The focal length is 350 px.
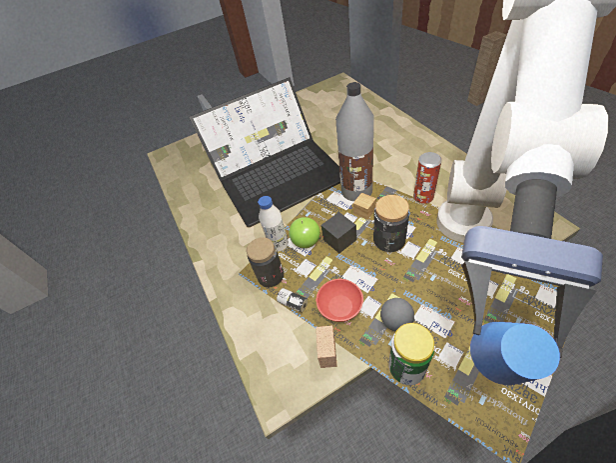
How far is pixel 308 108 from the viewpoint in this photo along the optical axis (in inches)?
50.24

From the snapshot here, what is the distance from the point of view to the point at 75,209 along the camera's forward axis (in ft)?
7.69

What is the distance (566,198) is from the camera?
1865 millimetres

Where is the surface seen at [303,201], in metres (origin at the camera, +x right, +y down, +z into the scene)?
(-0.013, -0.085, 0.975)

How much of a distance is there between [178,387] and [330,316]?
1.10m

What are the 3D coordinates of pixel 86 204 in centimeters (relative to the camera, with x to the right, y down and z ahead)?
(-150.1, -18.5, 236.3)

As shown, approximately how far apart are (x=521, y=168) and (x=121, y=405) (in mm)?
1710

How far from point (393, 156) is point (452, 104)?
183.3 centimetres

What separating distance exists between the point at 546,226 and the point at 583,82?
17.6 cm

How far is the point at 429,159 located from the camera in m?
0.82

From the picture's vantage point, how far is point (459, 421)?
0.60 m

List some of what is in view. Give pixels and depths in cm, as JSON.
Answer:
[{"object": "bottle", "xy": [273, 223], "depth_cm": 79.7}, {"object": "cube", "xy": [364, 206], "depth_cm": 87.8}, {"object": "jar", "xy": [410, 353], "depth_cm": 55.1}, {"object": "ball", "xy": [396, 313], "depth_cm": 66.6}]

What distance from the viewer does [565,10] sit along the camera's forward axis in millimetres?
376

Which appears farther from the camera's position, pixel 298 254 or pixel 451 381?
pixel 298 254

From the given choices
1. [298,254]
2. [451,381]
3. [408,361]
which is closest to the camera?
[408,361]

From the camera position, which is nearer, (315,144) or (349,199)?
(349,199)

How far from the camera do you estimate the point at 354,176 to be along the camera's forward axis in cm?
88.0

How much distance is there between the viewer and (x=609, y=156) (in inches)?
79.32
